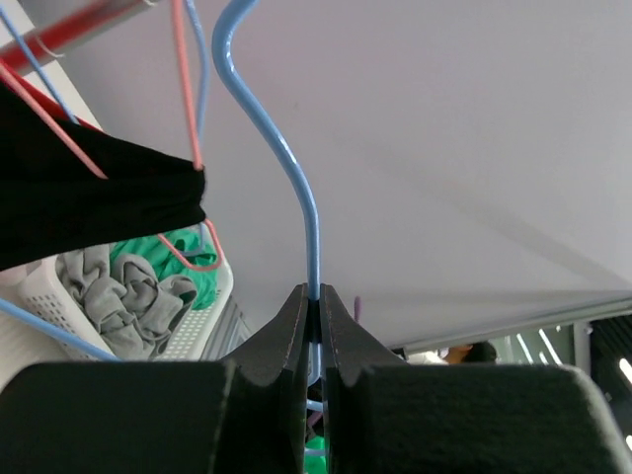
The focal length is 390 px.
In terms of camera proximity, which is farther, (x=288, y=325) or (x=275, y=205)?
(x=275, y=205)

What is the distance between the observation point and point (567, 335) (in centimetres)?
453.1

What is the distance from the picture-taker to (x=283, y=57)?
669 mm

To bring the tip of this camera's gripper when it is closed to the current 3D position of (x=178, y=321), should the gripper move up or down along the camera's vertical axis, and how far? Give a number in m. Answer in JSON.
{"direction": "down", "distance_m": 0.107}

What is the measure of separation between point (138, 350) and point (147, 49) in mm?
513

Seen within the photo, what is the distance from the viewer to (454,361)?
2.174 m

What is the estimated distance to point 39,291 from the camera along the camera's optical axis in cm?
43.6

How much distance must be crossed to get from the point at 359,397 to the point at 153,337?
0.601m

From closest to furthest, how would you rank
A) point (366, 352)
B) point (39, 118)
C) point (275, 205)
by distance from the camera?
point (366, 352), point (39, 118), point (275, 205)

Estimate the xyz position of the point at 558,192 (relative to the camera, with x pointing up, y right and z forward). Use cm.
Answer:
(10.1, 47.6, 76.0)

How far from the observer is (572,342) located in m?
4.535

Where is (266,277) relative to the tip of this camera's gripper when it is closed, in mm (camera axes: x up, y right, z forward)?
(-66, -123, 783)

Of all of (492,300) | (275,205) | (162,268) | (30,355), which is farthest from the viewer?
(492,300)

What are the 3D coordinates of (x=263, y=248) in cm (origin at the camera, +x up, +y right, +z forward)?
(-1.2, -12.5, 88.5)

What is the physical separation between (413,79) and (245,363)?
2.281ft

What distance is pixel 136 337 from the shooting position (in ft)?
1.735

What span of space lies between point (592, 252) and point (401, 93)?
0.548 m

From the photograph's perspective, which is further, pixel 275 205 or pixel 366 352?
pixel 275 205

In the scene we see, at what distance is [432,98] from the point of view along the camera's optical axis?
685 millimetres

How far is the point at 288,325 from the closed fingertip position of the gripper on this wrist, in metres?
0.052

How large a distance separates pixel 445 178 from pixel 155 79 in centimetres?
57.8

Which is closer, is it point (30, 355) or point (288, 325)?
point (288, 325)

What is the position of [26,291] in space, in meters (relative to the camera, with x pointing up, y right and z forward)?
(-0.058, -0.346, 0.454)

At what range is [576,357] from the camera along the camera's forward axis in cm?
452.0

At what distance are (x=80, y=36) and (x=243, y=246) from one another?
618mm

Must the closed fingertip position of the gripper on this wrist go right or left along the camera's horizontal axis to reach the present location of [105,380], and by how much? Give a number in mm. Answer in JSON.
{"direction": "left", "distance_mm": 17}

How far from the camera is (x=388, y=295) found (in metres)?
0.932
